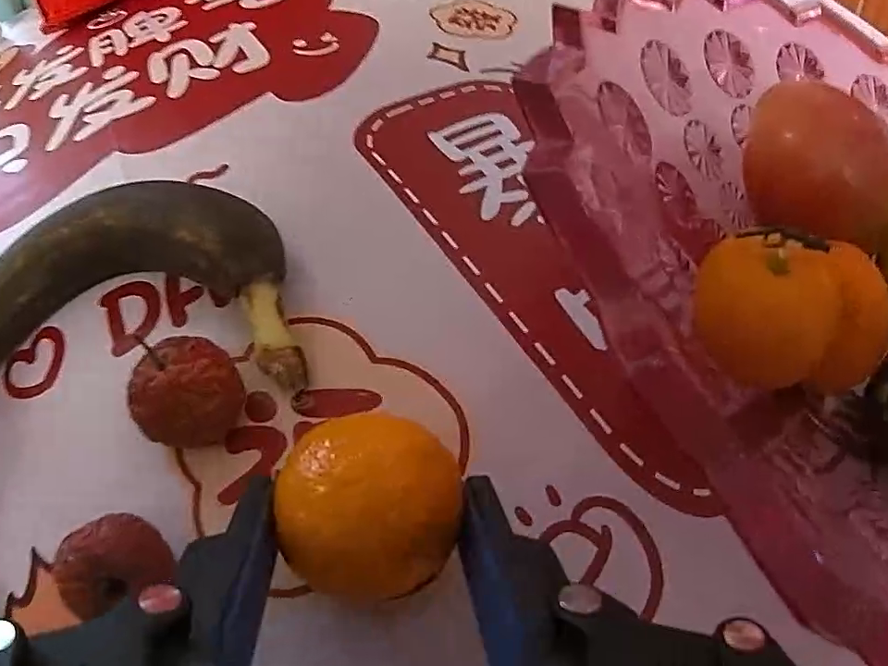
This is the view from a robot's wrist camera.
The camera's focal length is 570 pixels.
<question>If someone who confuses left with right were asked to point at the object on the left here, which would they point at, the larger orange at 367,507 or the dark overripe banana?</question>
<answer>the larger orange</answer>
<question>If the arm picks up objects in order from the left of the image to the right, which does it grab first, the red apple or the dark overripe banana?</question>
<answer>the dark overripe banana</answer>
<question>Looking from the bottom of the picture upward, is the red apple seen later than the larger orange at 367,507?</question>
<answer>yes</answer>
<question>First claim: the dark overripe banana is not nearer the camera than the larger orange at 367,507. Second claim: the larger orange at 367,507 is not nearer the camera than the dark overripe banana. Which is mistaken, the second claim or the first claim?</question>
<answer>the second claim</answer>
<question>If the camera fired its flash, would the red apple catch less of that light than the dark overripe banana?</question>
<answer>no</answer>
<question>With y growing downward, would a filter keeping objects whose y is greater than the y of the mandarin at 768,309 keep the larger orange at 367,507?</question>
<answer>yes</answer>
